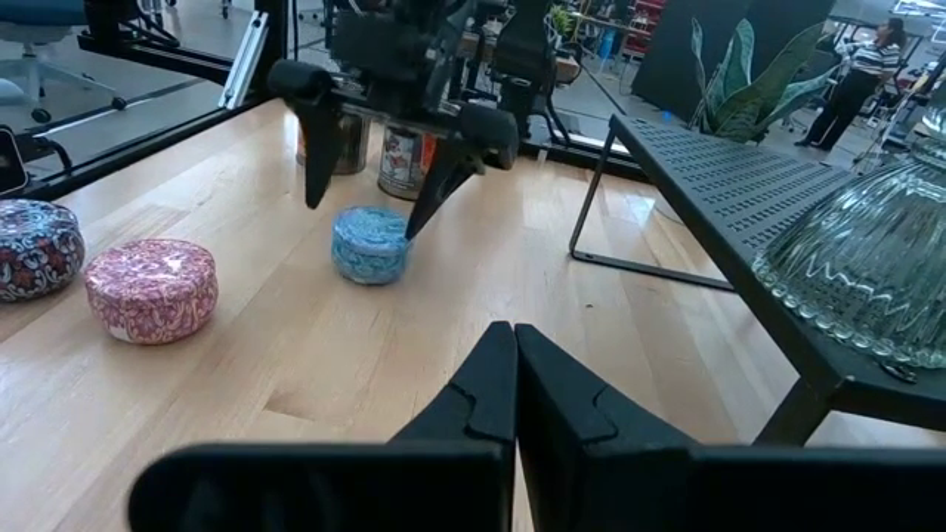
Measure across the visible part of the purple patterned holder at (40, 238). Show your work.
Physical size ≈ 5.4 cm
Edges: (42, 203), (42, 294)
Apparent size = 294 - 203 = 91 px
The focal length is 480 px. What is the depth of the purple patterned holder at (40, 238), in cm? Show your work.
Depth = focal length * physical size / apparent size = 480 * 5.4 / 91 = 28.5 cm
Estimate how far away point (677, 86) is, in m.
3.625
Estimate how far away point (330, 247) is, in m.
0.389
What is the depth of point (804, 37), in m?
0.467
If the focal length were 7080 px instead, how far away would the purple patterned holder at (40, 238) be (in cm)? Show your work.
Depth = focal length * physical size / apparent size = 7080 * 5.4 / 91 = 420.1 cm
